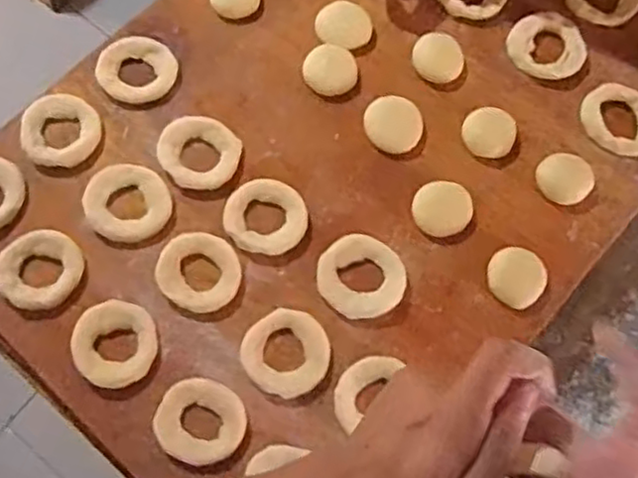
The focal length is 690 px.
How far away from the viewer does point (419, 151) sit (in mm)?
574

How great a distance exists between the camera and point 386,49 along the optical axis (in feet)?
1.965

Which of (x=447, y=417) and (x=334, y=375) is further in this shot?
(x=334, y=375)

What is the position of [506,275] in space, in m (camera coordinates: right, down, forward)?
(0.143, 0.027, 0.543)

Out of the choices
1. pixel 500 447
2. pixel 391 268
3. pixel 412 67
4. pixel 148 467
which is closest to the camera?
pixel 500 447

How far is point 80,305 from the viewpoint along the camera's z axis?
1.706 ft

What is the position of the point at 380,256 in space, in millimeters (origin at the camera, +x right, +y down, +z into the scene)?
(46, 13, 541)

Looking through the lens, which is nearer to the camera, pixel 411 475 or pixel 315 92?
pixel 411 475

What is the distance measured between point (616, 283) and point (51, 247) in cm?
47.8

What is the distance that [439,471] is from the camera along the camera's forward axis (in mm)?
354

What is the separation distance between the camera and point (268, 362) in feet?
1.703

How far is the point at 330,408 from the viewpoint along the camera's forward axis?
510mm

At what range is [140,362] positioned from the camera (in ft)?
1.679

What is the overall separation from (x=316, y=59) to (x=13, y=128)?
0.257 meters

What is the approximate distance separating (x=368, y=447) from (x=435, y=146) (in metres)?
0.279

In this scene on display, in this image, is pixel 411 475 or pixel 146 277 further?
pixel 146 277

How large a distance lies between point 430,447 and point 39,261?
335 mm

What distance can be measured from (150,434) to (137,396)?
3.0 cm

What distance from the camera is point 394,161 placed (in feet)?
1.872

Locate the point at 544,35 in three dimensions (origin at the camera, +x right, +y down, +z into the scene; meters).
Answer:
(0.195, -0.179, 0.608)

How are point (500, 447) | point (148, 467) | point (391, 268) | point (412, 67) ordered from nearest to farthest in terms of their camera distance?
point (500, 447), point (148, 467), point (391, 268), point (412, 67)

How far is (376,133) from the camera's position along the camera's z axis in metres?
0.574

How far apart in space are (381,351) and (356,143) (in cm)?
17.2
